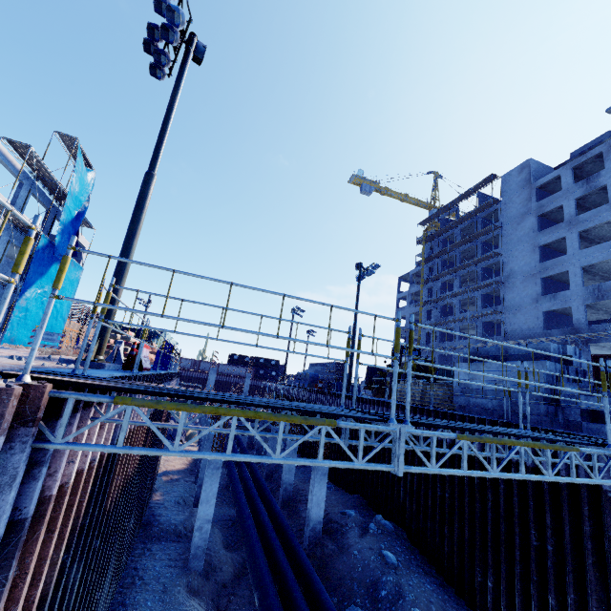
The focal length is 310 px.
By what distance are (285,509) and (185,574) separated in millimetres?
7392

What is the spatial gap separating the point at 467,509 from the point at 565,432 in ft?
16.1

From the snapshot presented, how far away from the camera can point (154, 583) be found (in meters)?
11.2

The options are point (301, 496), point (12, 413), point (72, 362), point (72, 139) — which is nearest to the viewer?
point (12, 413)

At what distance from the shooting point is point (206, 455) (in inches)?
119

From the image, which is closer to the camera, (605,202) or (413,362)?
(413,362)

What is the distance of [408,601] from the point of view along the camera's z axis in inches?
412

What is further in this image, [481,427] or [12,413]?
[481,427]

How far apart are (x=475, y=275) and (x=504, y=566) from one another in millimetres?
40857

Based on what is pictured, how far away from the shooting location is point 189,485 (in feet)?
67.8

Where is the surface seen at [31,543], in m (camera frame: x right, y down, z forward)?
(-2.82, 2.46, 3.15)

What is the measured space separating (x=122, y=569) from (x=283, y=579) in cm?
599

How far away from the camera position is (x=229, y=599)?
470 inches

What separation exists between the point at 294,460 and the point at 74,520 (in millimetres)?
3734

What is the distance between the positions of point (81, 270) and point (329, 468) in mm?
28033

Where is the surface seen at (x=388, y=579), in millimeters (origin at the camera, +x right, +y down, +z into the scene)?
(2971, 9876, 10992)

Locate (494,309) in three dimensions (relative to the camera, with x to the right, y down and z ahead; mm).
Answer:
(23511, 536, 38094)

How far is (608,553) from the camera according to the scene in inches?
302

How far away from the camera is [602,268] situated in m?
32.1

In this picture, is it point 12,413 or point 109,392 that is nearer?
point 12,413

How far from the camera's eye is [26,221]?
2.59 meters

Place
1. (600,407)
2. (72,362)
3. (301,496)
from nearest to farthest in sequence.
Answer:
1. (72,362)
2. (600,407)
3. (301,496)

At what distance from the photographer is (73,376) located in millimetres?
3359
